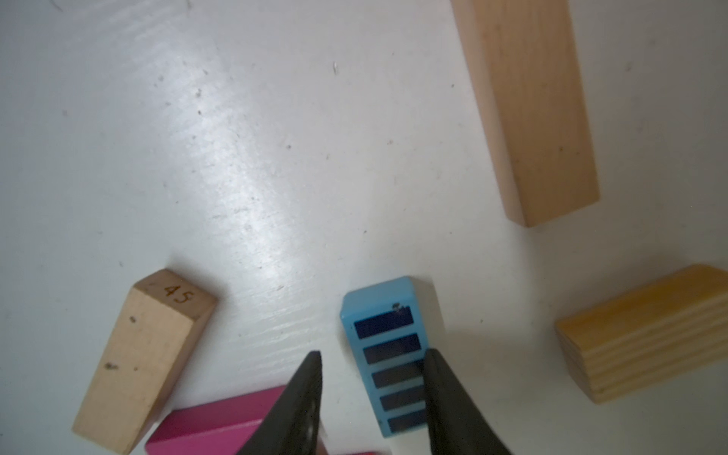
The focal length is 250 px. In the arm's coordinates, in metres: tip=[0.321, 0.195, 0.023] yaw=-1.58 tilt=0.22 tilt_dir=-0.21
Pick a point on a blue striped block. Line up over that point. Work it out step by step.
Blue striped block: pixel (388, 355)
Going straight down, the gripper lands at: (369, 367)
Gap right in the picture: about 0.007 m
Gap up in the picture: about 0.005 m
Picture right, in the arm's axes = (cos(yaw), sin(yaw)) = (cos(-1.58), sin(-1.58)) = (-0.009, -1.000)
Picture up, in the arm's axes = (-sin(yaw), cos(yaw)) = (1.000, -0.009)
Move = gap right * picture right + gap up * picture up = 0.007 * (-0.009, -1.000) + 0.005 * (1.000, -0.009) = (0.005, -0.007) m
New position = tip + move = (0.321, 0.195) + (0.005, -0.007) = (0.326, 0.188) m
Distance to move = sqrt(0.005^2 + (-0.007)^2) = 0.009 m
Lined up before the move (within 0.02 m)? 0.009 < 0.02, so yes
